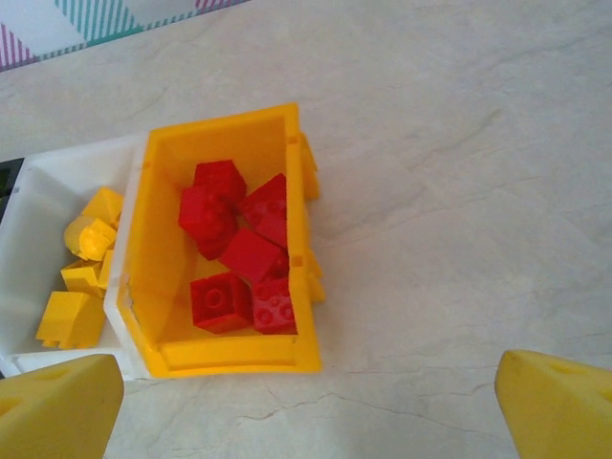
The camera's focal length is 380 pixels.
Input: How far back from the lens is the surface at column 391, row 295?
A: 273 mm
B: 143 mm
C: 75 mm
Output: A
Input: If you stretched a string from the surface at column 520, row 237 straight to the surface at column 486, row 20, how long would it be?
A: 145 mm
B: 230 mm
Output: B
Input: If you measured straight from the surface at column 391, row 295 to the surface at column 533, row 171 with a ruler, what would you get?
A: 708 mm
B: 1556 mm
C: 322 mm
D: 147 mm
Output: D
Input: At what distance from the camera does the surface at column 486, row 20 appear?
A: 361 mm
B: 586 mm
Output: A
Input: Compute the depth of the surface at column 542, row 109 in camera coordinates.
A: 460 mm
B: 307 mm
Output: B
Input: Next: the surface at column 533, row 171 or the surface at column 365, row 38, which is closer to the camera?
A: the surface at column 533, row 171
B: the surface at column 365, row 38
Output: A
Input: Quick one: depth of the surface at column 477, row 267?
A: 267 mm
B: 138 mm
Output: A
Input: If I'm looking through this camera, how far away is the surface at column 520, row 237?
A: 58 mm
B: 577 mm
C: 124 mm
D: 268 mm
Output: D
